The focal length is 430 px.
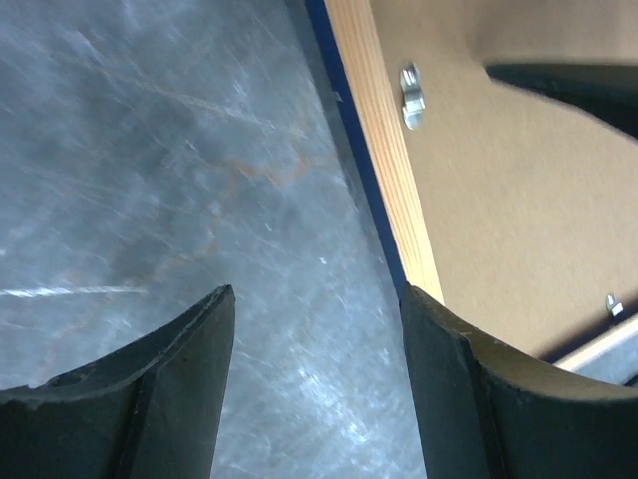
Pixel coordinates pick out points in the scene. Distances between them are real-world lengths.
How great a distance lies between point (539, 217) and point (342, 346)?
0.392 feet

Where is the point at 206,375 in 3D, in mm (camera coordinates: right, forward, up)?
(-28, 108, -34)

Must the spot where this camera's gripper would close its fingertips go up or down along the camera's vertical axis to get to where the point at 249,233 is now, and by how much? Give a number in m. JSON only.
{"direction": "up", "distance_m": 0.022}

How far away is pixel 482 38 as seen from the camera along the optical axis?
0.168 metres

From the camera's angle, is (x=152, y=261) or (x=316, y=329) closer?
(x=152, y=261)

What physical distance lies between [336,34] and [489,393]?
0.117 meters

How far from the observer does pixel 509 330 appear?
24.3cm

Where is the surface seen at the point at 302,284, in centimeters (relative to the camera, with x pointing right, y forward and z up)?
(-0.7, 19.8, -2.1)

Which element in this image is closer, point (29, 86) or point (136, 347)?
point (136, 347)

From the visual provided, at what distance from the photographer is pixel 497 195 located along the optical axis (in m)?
0.200

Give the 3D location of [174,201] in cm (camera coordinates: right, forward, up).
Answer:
(-5.4, 16.4, 1.5)

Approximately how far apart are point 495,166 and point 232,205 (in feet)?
0.387

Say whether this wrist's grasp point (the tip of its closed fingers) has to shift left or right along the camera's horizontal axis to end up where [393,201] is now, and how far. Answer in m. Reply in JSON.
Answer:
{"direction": "right", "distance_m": 0.030}

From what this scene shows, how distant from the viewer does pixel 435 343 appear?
0.339ft

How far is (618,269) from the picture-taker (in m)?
0.254

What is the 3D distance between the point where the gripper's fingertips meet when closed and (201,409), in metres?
0.057

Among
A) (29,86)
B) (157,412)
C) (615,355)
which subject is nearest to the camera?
(157,412)

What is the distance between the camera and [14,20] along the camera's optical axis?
0.128 metres

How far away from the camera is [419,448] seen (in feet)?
0.909

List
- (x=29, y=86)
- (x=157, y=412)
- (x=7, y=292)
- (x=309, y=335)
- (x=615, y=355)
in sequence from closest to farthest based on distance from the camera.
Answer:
(x=157, y=412) < (x=29, y=86) < (x=7, y=292) < (x=309, y=335) < (x=615, y=355)

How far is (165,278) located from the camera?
176 mm

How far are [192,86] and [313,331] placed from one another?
123mm

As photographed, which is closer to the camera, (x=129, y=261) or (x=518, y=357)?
(x=518, y=357)

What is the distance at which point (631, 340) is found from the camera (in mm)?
309

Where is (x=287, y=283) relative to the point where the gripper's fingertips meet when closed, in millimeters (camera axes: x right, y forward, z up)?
(-14, 46, -1)

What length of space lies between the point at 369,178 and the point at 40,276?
130 millimetres

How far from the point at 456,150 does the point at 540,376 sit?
0.128m
